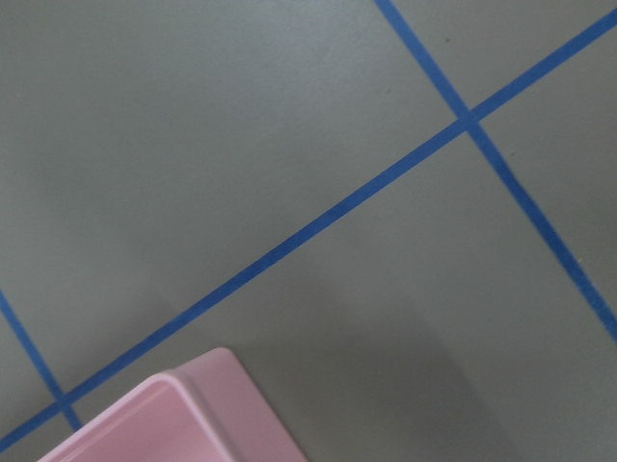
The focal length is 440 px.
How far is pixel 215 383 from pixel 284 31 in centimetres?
26.3

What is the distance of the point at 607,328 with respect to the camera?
31.1 centimetres

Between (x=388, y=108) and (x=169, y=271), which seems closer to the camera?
(x=388, y=108)

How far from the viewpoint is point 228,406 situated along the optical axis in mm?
283

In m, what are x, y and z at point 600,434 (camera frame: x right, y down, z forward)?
(0.206, 0.145, 0.312)

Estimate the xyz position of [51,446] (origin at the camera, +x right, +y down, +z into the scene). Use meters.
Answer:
(-0.219, 0.185, 0.377)

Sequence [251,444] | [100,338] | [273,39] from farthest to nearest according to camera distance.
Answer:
[100,338] → [273,39] → [251,444]

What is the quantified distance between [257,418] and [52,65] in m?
0.332

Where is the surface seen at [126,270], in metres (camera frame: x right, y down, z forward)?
(-0.150, 0.034, 0.366)

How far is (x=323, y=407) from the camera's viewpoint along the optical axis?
34.2 cm

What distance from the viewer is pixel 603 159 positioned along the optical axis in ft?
1.020

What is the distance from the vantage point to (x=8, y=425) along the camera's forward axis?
384 millimetres

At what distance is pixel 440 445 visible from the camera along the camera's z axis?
0.329 m

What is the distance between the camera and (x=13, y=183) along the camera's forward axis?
1.251 ft

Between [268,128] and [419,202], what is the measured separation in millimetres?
129

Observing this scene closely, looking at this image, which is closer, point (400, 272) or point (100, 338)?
point (400, 272)

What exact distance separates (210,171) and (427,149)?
0.168 metres

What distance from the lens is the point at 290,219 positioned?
0.345 meters

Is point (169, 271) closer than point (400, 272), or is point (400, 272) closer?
point (400, 272)

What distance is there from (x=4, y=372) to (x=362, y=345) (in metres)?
0.311

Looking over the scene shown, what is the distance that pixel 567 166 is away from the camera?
12.39 inches

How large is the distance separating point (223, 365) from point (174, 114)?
0.657 ft

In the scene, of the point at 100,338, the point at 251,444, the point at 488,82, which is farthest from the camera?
the point at 100,338
